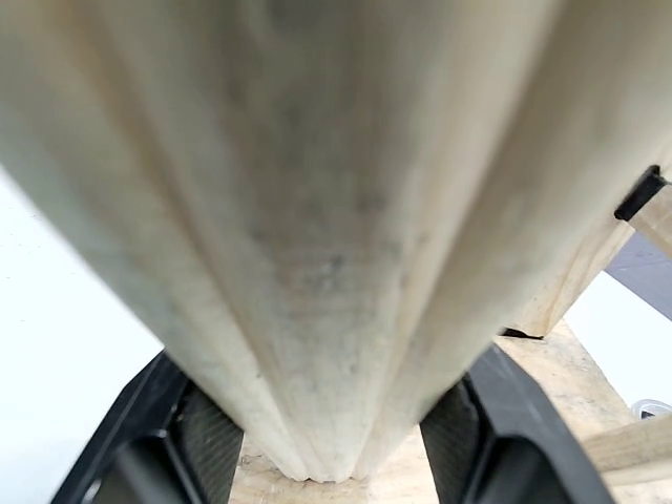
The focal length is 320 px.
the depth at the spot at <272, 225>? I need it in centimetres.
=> 3.7
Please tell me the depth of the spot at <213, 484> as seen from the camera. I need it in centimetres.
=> 6.5
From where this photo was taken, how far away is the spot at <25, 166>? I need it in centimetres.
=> 3.4
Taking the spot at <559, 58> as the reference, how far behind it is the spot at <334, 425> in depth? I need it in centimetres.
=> 3.6
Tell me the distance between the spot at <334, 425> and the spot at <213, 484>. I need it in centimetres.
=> 2.7
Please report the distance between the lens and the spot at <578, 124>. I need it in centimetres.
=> 3.3
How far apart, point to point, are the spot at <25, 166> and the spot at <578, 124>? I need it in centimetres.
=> 5.9
